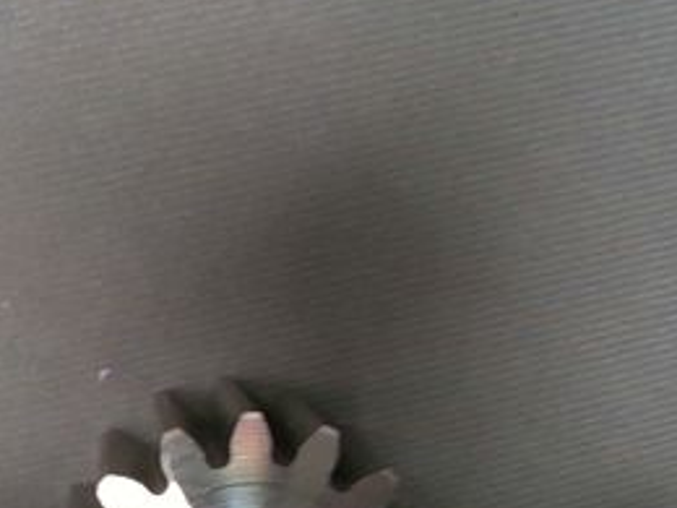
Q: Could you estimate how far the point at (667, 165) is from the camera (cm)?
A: ~14.0 cm
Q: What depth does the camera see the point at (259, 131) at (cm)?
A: ~12.7 cm
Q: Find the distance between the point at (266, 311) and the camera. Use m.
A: ~0.128 m
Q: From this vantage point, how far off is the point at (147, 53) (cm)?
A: ~12.3 cm
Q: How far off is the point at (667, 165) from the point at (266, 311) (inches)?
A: ~2.2 in
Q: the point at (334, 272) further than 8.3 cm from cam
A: yes
